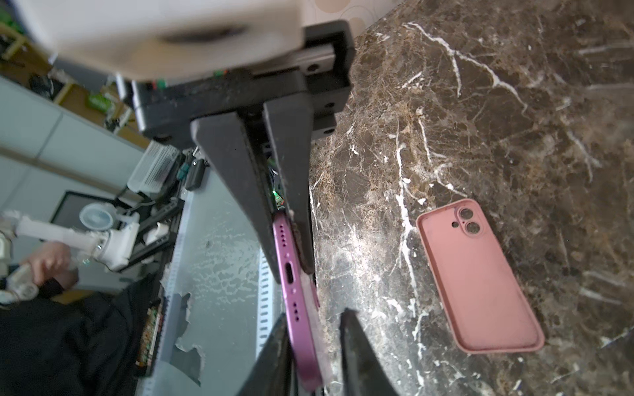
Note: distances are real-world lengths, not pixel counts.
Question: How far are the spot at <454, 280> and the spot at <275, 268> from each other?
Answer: About 9.6 inches.

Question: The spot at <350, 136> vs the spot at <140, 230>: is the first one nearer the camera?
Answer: yes

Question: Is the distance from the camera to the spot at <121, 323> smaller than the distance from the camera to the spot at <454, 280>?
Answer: no

